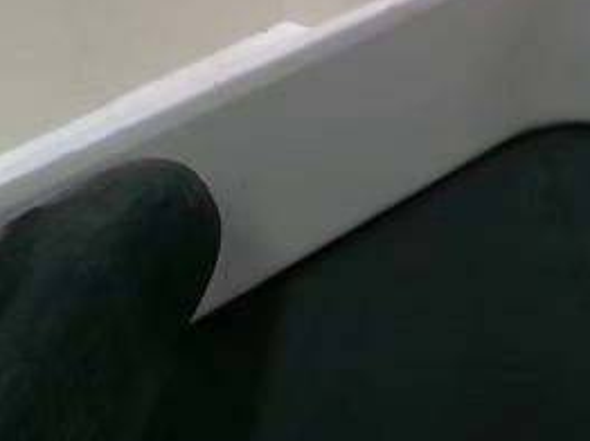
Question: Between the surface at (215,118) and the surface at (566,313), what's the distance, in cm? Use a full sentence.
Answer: The Euclidean distance from the surface at (215,118) to the surface at (566,313) measures 5.2 cm.

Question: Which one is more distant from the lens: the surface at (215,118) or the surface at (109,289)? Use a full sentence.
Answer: Of the pair the surface at (215,118) and the surface at (109,289), the one farther out is the surface at (215,118).

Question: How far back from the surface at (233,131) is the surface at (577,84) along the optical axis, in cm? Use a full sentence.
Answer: The distance from the camera to the surface at (577,84) exceeds that to the surface at (233,131) by 2.7 cm.

